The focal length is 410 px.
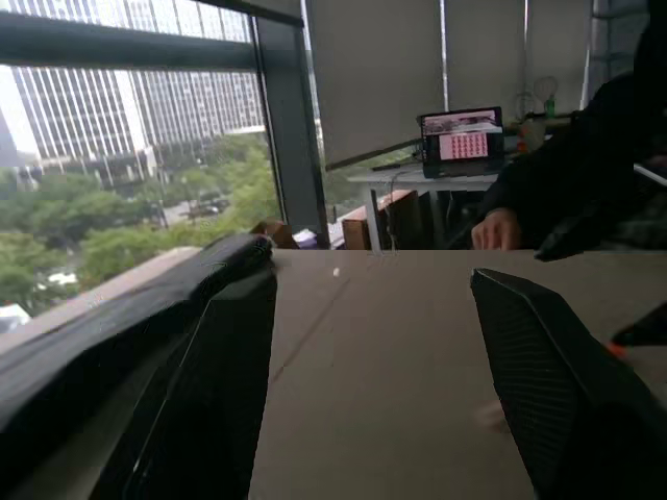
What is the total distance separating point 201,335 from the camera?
0.232 ft

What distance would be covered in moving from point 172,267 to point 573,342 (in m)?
0.761

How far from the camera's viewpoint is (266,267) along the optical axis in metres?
0.800

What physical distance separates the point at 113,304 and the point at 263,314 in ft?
1.905

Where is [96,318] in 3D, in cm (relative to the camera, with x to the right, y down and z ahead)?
(-31.0, 8.7, 53.2)

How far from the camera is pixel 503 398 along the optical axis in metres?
0.086

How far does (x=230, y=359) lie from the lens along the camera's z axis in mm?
68

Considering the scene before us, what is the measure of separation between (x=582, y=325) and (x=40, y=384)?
0.461m

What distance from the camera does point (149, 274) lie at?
74.2 cm

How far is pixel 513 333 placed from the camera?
3.17 inches

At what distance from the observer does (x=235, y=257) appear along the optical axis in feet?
2.324

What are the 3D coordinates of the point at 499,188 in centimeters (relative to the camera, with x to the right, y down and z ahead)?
(30.8, -11.8, 76.2)

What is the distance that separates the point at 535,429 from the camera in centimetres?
7.1

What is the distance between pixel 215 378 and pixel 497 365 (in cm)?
6.0

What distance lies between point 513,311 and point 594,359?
0.75 inches

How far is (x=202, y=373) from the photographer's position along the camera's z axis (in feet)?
0.211

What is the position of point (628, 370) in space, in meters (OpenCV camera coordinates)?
(0.045, 0.018, 0.062)

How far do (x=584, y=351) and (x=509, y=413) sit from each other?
0.026m

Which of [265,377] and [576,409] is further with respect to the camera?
[265,377]
